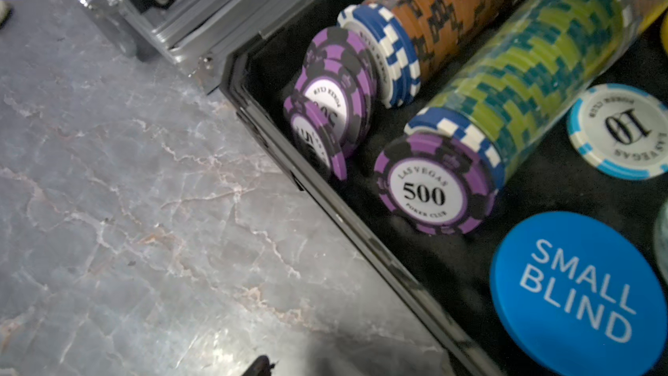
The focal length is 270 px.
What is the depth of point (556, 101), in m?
0.111
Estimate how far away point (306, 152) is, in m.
0.133
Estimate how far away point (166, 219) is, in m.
0.145
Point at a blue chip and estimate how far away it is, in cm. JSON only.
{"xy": [578, 298], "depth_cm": 8.9}
